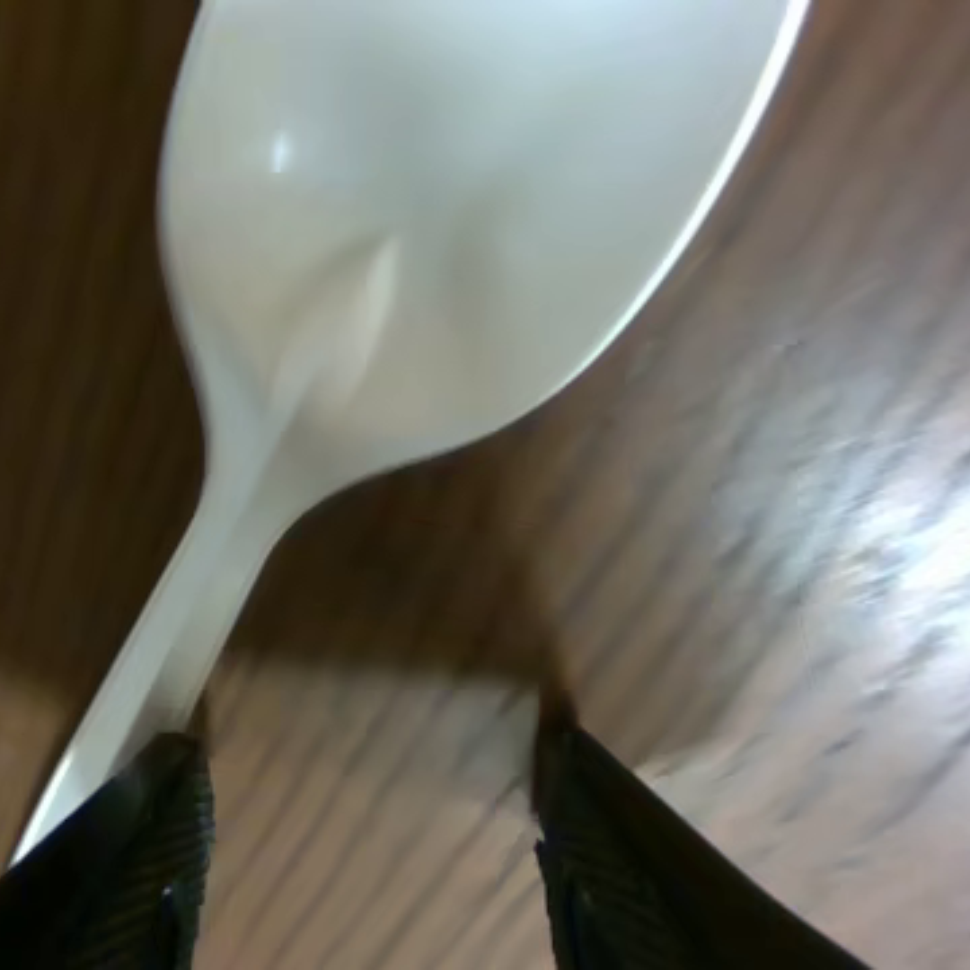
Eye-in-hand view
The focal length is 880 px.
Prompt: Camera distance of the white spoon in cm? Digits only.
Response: 7.2

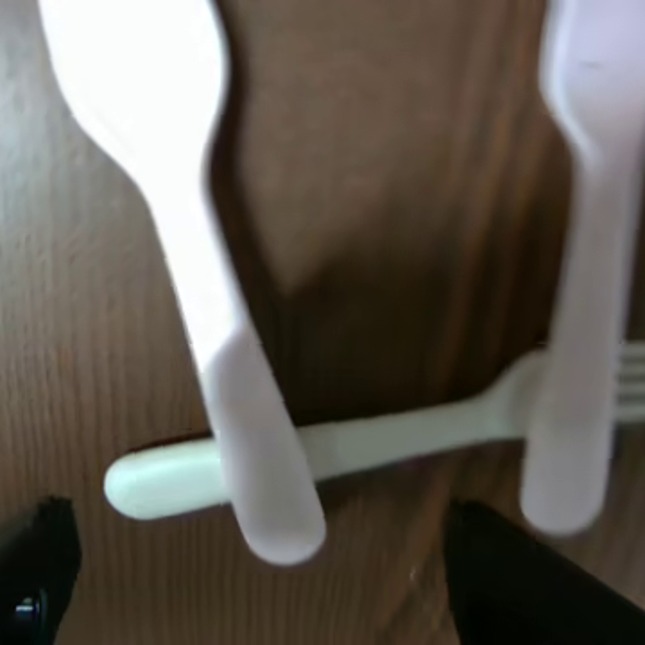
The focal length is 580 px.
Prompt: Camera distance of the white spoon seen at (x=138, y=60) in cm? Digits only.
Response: 11.5

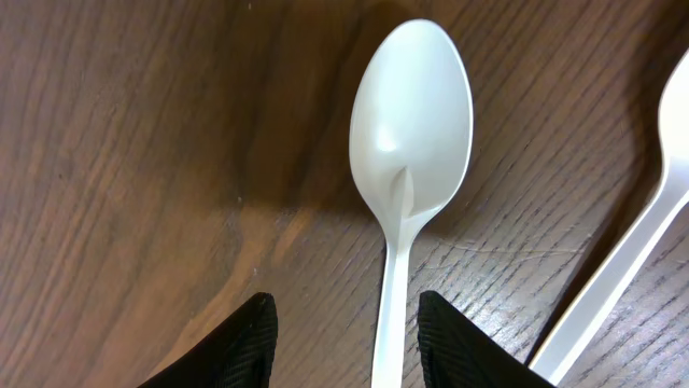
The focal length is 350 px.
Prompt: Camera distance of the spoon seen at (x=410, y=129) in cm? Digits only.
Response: 11.7

